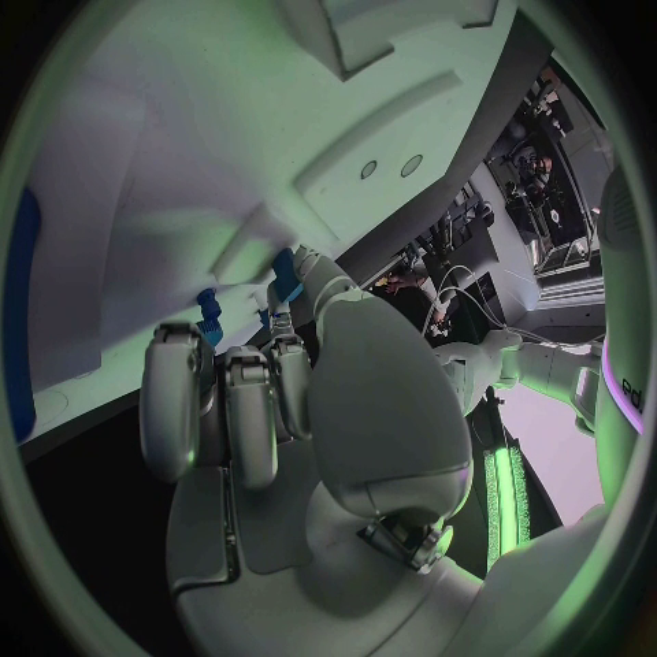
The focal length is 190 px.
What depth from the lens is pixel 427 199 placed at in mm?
251

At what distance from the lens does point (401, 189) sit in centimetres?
14.9

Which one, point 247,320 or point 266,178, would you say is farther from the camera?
point 247,320

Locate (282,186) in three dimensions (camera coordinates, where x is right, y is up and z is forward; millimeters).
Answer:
(-22, 59, 83)

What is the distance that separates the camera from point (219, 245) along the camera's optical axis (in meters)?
0.088

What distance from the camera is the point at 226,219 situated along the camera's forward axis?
77mm

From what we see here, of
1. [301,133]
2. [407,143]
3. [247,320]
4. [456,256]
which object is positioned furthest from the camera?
[456,256]

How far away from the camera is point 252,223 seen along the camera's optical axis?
8.8 centimetres

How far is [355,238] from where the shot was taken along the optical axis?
20.4 centimetres

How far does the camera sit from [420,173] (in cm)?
13.6

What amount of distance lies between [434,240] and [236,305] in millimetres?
777

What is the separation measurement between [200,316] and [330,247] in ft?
0.441

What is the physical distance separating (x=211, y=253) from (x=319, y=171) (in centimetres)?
6.9

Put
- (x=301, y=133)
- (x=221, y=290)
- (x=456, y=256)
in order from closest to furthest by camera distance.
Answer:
1. (x=301, y=133)
2. (x=221, y=290)
3. (x=456, y=256)

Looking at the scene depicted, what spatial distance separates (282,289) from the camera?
0.128 m

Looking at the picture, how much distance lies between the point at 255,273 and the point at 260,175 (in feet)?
0.209

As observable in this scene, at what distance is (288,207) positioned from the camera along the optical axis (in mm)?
99

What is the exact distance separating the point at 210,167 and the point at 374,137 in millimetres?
79

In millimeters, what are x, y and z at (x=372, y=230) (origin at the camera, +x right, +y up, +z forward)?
(67, 109, 236)

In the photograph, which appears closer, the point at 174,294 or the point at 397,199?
the point at 174,294

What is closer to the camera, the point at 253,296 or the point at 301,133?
the point at 301,133

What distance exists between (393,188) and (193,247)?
155 millimetres

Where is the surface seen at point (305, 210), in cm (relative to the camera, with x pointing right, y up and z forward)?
(-1.2, 6.3, 11.1)
